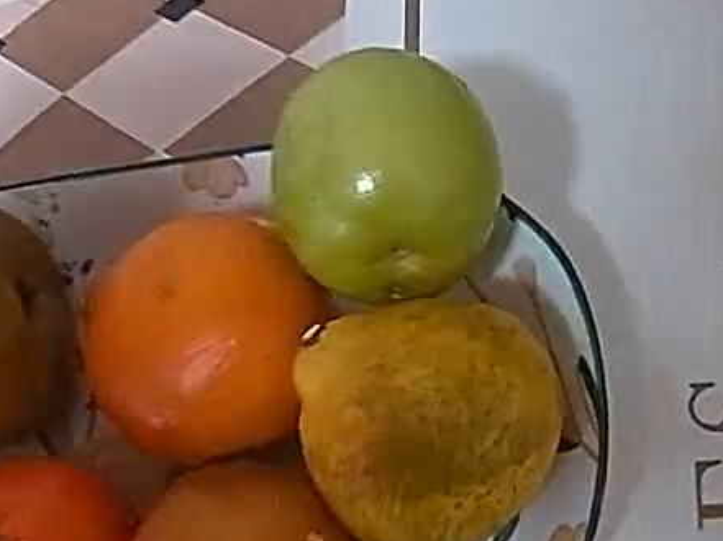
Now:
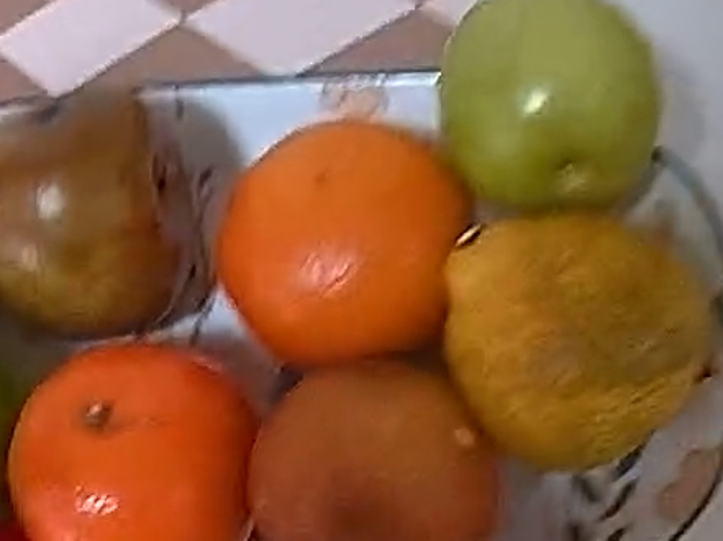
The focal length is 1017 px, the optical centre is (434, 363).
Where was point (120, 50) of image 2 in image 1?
[8, 131]
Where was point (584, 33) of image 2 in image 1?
[404, 111]
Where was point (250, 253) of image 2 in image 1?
[110, 365]
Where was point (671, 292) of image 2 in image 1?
[507, 383]
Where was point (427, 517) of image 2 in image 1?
out of view
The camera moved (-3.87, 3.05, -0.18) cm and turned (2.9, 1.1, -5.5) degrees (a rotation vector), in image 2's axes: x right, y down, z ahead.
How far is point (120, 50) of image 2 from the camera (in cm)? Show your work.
In image 1: (8, 131)
Lens distortion: too large to triangulate
Depth by eye ≈ 32.9 cm
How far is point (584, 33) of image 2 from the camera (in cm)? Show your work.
In image 1: (404, 111)
Lens distortion: too large to triangulate
Depth by eye ≈ 21.3 cm
